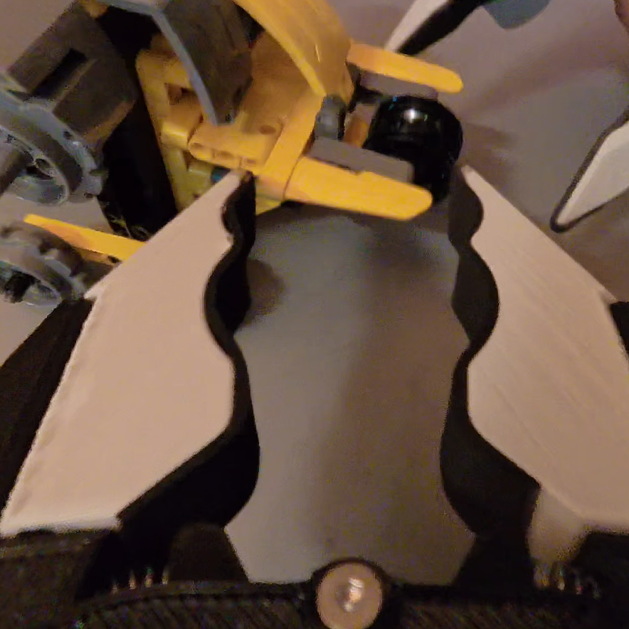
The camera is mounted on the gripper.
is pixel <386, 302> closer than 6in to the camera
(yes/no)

No.

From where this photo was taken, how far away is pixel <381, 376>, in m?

The camera is 0.204m from pixel <381, 376>.

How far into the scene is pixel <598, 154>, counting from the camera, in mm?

Approximately 150mm.

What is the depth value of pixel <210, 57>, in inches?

4.9in, roughly.

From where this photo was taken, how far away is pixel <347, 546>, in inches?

Roughly 7.1in.

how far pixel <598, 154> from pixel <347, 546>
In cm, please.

Around 13.4cm, point to point.

